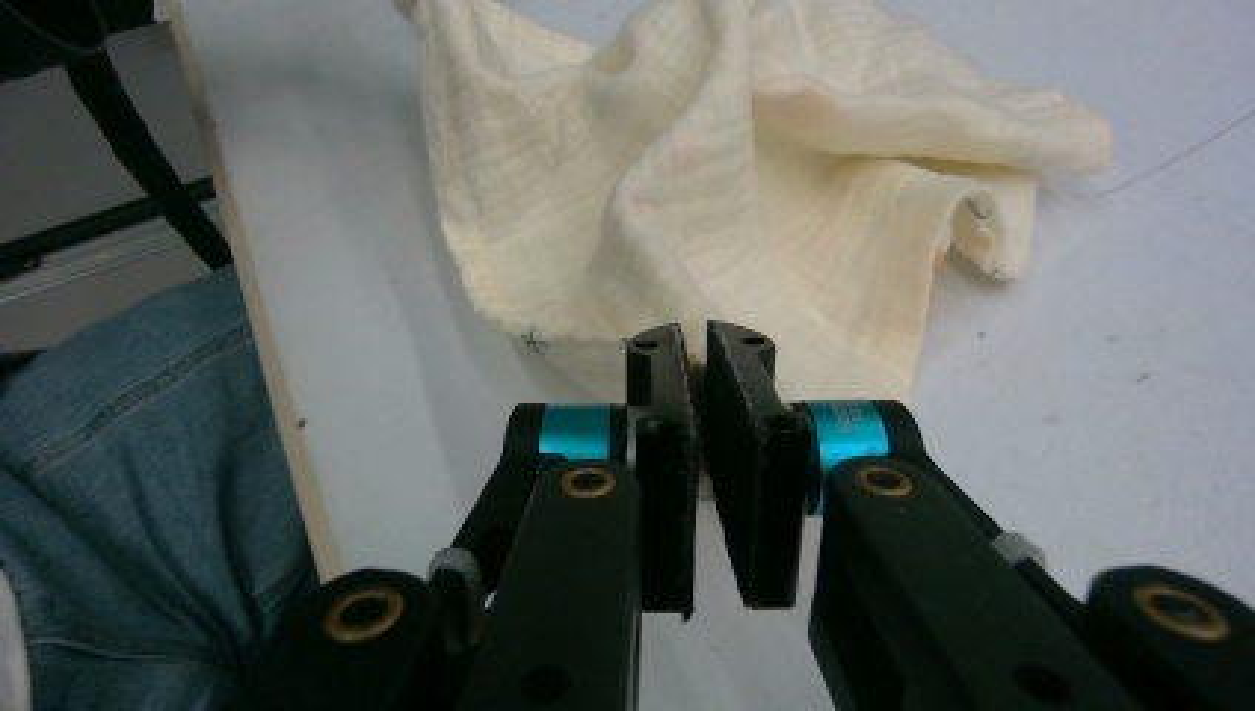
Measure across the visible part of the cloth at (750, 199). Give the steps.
Real span ≈ 19.6 cm
Endpoints: (439, 199), (1034, 199)
Apparent span = 1034 − 439 = 595 px
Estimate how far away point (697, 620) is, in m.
0.16
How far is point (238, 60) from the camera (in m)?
0.35
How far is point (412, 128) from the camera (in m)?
0.29
